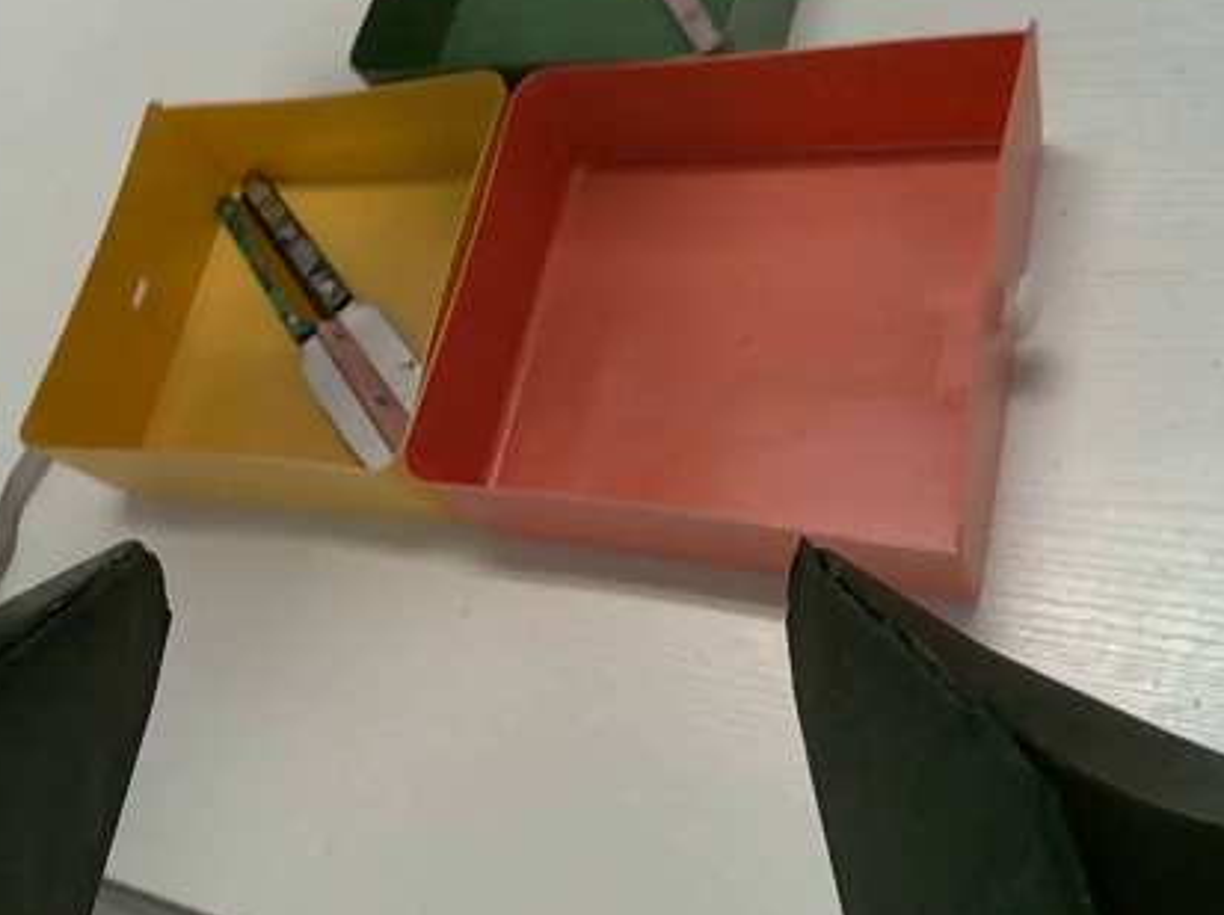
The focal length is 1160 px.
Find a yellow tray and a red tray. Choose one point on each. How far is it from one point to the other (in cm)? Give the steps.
Yellow tray: pixel (170, 392), depth ≈ 57.5 cm
Red tray: pixel (730, 342), depth ≈ 45.2 cm
Offset across the image ≈ 25.6 cm
Depth offset = 57.5 - 45.2 = 12.3 cm
Straight-line distance = √(offset across the image² + depth offset²) = √(25.6² + 12.3²) = 28.4 cm
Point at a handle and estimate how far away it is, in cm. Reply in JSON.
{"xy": [327, 294], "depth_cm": 54.2}
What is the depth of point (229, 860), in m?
0.459
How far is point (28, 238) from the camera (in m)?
0.676
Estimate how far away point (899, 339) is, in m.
0.423
